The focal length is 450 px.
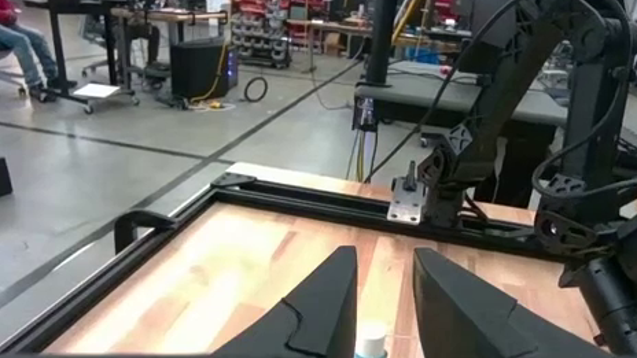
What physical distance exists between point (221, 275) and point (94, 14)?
4.010 meters

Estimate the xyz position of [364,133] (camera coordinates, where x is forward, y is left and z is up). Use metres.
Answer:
(1.059, -0.111, 0.108)

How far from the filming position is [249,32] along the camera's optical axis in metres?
5.217

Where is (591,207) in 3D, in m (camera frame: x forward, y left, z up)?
(0.420, -0.268, -0.028)

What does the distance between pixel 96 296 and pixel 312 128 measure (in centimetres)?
354.8

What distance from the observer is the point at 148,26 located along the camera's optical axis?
419.5 centimetres

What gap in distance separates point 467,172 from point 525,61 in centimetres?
17.2

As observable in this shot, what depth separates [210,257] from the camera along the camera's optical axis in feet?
1.920

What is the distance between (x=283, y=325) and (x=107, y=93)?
14.192 feet

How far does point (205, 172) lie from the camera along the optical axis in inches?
117.23

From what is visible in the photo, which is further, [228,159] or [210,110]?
[210,110]

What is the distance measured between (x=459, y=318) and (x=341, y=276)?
0.024 metres

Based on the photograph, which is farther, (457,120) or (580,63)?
(457,120)

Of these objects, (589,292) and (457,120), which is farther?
(457,120)

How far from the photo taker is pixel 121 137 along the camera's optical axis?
3430 millimetres

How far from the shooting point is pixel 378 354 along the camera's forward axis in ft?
1.096

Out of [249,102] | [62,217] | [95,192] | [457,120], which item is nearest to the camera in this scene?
[457,120]

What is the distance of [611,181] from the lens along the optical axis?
16.80 inches

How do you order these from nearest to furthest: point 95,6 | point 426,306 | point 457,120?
point 426,306
point 457,120
point 95,6

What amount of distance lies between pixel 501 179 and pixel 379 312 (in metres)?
0.570

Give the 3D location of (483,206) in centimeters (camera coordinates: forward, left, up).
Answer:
(77.7, -29.6, -4.9)

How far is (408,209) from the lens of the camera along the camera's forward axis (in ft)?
2.316

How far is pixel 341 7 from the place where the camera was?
16.620 feet
